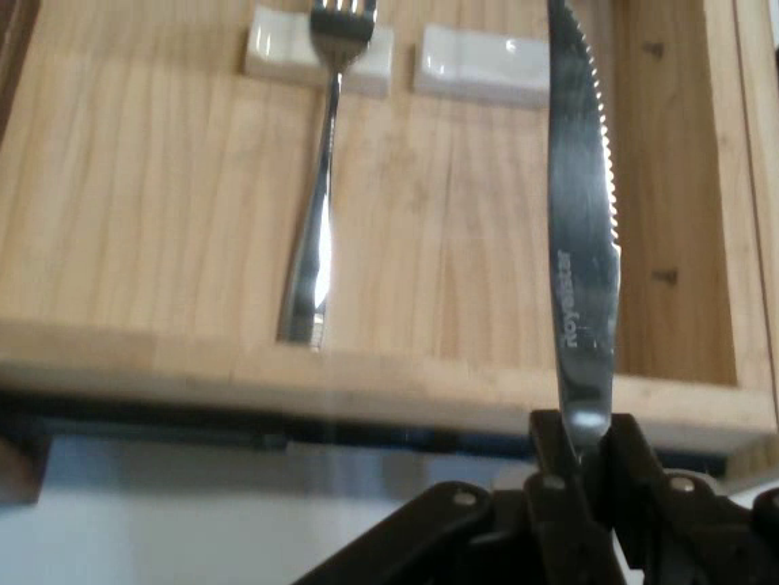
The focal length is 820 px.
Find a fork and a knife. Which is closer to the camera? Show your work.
Fork: pixel (342, 23), depth ≈ 42.2 cm
Knife: pixel (584, 238), depth ≈ 17.4 cm
Comparison: 17.4 < 42.2
Closer: knife
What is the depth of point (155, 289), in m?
0.385
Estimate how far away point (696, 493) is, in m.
0.138
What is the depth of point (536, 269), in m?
0.424
